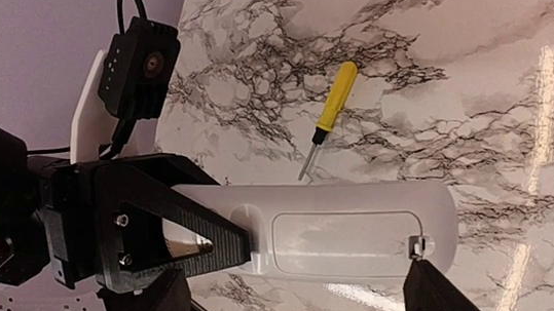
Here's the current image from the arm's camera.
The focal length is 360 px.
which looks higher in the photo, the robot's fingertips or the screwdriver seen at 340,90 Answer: The screwdriver seen at 340,90.
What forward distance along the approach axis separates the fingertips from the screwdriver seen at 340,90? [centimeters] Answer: 29.6
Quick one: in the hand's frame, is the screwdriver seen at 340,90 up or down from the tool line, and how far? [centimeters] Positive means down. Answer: 7.2
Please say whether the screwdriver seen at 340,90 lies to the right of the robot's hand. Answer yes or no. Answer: Yes.
